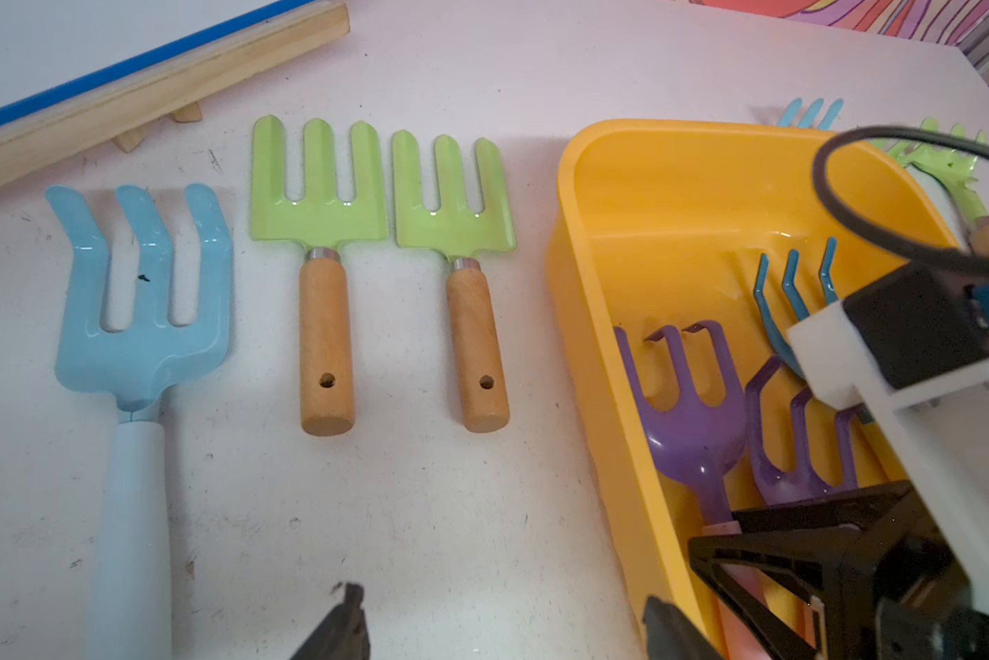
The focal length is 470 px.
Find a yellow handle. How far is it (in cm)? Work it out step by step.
Position in the image: (483, 392)
Edges: (462, 267), (489, 431)
Apparent size = sqrt((489 - 462)^2 + (431 - 267)^2) = 166 px
Real size ≈ 8.1 cm
Distance from the camera = focal length * real size / apparent size = 470 * 8.1 / 166 = 22.9 cm
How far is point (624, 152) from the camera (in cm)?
25.1
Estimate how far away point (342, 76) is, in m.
0.302
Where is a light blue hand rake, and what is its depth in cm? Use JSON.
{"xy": [130, 362], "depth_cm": 20.1}
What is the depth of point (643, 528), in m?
0.173
